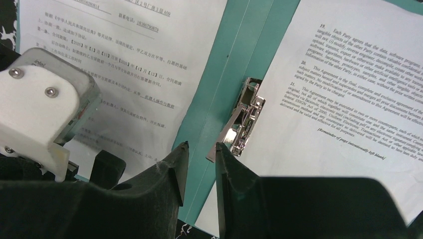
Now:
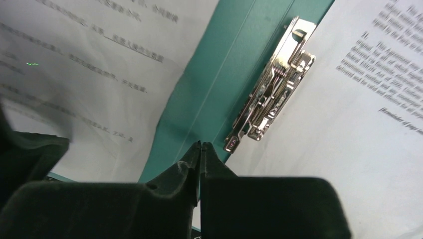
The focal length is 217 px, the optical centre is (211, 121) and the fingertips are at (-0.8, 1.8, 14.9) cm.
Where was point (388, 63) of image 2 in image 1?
[313, 99]
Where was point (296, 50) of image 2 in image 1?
[252, 96]
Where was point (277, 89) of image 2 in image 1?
[245, 121]
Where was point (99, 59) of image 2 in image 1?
[137, 109]
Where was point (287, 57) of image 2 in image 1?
[248, 101]
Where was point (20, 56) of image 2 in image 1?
[94, 110]
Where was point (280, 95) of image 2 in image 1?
[247, 124]
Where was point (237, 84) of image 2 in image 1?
[220, 119]
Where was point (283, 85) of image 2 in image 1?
[248, 118]
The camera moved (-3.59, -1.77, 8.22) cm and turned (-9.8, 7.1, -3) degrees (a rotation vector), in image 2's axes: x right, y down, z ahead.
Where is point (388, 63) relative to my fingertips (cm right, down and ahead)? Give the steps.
Same point in image 1: (313, 99)
Lens distortion: small
Corrected for the turn = (313, 99) rotated by (9.8, -7.1, 3) degrees = (286, 67)
Shift in x = 286 - 388 = -102 px
Pixels from centre = 286 - 211 = 75 px
Depth = (focal length × move right - pixels from centre × move ahead) / shift = (217 × (-3.59) - 75 × 8.22) / (-102) = (-779.03 - 616.5) / (-102) = -1395.53 / (-102) = 13.7 cm
Right of the camera = (x - centre x) × depth / focal length = (388 - 211) × 13.7 / 217 = 11.2 cm
Down from the camera = (y - centre y) × depth / focal length = (63 - 121) × 13.7 / 217 = -3.7 cm
Offset = (right, down, depth) - fingertips = (11.2, -3.7, 13.7) - (-0.8, 1.8, 14.9) = (12.0, -5.5, -1.2) cm
Would closing now pinch that exact spot? no
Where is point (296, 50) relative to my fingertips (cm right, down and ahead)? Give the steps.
Same point in image 1: (252, 96)
Lens distortion: small
Corrected for the turn = (252, 96) rotated by (9.8, -7.1, 3) degrees = (228, 60)
Shift in x = 228 - 296 = -68 px
Pixels from centre = 228 - 211 = 17 px
Depth = (focal length × move right - pixels from centre × move ahead) / shift = (217 × (-3.59) - 17 × 8.22) / (-68) = (-779.03 - 139.74) / (-68) = -918.77 / (-68) = 13.5 cm
Right of the camera = (x - centre x) × depth / focal length = (296 - 211) × 13.5 / 217 = 5.3 cm
Down from the camera = (y - centre y) × depth / focal length = (50 - 121) × 13.5 / 217 = -4.4 cm
Offset = (right, down, depth) - fingertips = (5.3, -4.4, 13.5) - (-0.8, 1.8, 14.9) = (6.1, -6.2, -1.4) cm
Would closing now pinch that exact spot? no
